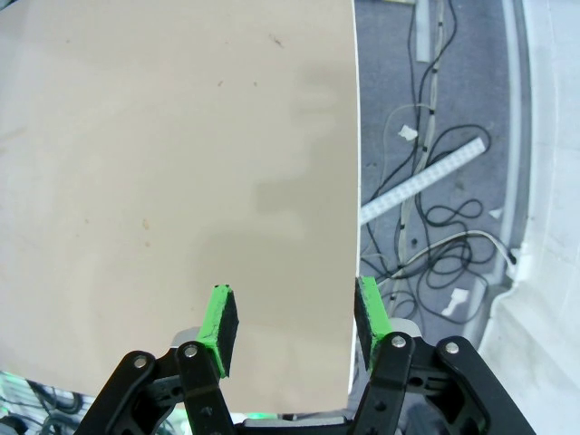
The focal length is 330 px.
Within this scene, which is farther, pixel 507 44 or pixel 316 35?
pixel 507 44

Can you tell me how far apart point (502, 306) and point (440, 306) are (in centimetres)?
32.2

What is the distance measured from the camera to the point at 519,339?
1056 mm

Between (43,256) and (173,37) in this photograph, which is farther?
(43,256)

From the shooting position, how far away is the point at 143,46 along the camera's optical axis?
0.989 ft

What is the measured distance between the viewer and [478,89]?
37.98 inches

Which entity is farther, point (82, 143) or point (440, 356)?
point (82, 143)

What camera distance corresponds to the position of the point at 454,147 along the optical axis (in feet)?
3.368

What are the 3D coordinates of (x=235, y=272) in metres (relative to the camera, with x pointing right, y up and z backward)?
(-0.052, -0.046, -0.339)

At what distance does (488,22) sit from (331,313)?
1.247m

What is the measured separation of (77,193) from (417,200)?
3.385ft

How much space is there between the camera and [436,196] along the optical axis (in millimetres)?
1078

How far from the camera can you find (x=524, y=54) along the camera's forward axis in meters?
0.893

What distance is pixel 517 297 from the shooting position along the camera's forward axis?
1.098 meters

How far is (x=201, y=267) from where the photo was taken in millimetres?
344

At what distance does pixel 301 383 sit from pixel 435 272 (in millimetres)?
954

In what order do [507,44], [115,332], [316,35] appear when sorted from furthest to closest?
[507,44] > [115,332] > [316,35]

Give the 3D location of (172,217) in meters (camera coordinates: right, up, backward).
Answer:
(-0.120, 0.010, -0.338)

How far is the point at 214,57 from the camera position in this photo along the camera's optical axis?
294 millimetres

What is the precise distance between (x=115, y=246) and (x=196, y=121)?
0.178m

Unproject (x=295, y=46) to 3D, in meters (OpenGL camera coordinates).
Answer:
(0.010, 0.171, -0.281)

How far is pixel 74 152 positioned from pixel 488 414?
1.450 feet

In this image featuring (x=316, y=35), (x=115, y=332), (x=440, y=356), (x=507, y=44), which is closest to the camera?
(x=440, y=356)
